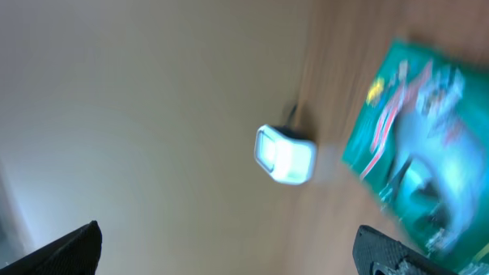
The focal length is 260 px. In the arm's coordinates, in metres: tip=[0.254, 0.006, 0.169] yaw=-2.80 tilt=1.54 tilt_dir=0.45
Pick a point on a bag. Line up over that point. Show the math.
Bag: pixel (420, 186)
Going straight down, the gripper lands: right of the picture
Offset right in the picture ≈ -0.088 m
Offset up in the picture ≈ -0.055 m
Picture right, in the arm's axes = (cos(yaw), sin(yaw)) = (cos(-2.80), sin(-2.80)) = (-0.942, -0.335)
Picture up, in the arm's axes = (-sin(yaw), cos(yaw)) = (0.335, -0.942)
Move = offset right * picture right + offset up * picture up = -0.088 * (-0.942, -0.335) + (-0.055) * (0.335, -0.942) = (0.064, 0.081) m
New position = tip + move = (0.254, 0.006) + (0.064, 0.081) = (0.318, 0.087) m
Distance to move = sqrt(0.064^2 + 0.081^2) = 0.103 m
Lined up before the move (within 0.02 m)? 0.103 >= 0.02, so no
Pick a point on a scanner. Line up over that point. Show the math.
Scanner: pixel (287, 154)
Going straight down, the gripper lands: right of the picture
Offset right in the picture ≈ -0.357 m
Offset up in the picture ≈ -0.201 m
Picture right, in the arm's axes = (cos(yaw), sin(yaw)) = (cos(-2.80), sin(-2.80)) = (-0.942, -0.335)
Picture up, in the arm's axes = (-sin(yaw), cos(yaw)) = (0.335, -0.942)
Move = offset right * picture right + offset up * picture up = -0.357 * (-0.942, -0.335) + (-0.201) * (0.335, -0.942) = (0.269, 0.309) m
New position = tip + move = (0.254, 0.006) + (0.269, 0.309) = (0.523, 0.315) m
Distance to move = sqrt(0.269^2 + 0.309^2) = 0.410 m
Lined up before the move (within 0.02 m)? 0.410 >= 0.02, so no
